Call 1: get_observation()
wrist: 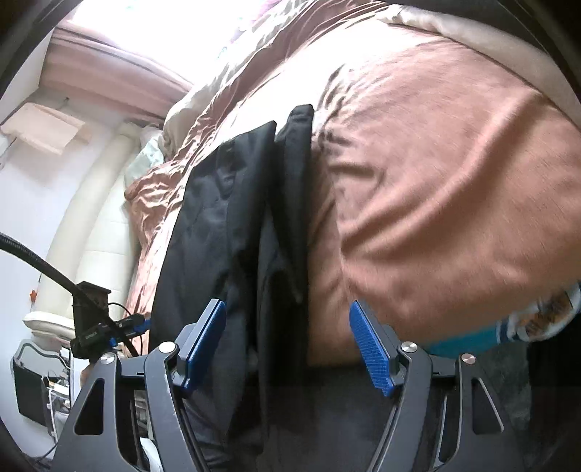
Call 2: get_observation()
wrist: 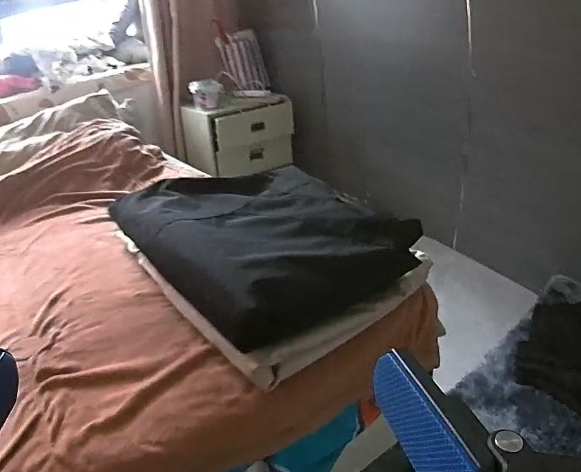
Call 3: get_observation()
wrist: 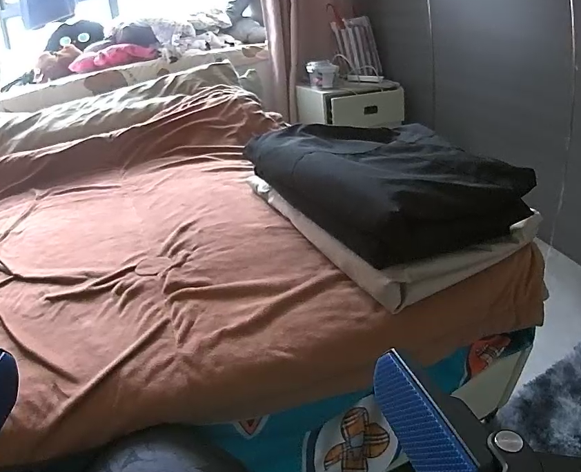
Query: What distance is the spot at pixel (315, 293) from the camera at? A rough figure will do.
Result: Around 47 centimeters.
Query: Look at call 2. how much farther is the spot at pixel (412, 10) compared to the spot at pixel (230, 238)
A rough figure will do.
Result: Around 110 centimeters.
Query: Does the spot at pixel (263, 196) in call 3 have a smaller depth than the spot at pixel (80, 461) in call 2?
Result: No.
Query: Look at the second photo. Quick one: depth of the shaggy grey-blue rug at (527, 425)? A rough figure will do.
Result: Around 84 centimeters.
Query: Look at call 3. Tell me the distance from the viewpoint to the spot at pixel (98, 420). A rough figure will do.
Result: Around 32 centimeters.
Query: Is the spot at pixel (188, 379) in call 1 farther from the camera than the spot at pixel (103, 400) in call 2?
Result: No.
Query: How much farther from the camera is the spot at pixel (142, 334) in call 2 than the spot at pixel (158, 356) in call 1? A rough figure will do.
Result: 41 centimeters.
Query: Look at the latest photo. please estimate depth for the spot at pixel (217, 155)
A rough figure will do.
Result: Around 88 centimeters.
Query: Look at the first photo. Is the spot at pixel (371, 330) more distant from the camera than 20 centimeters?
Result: No.
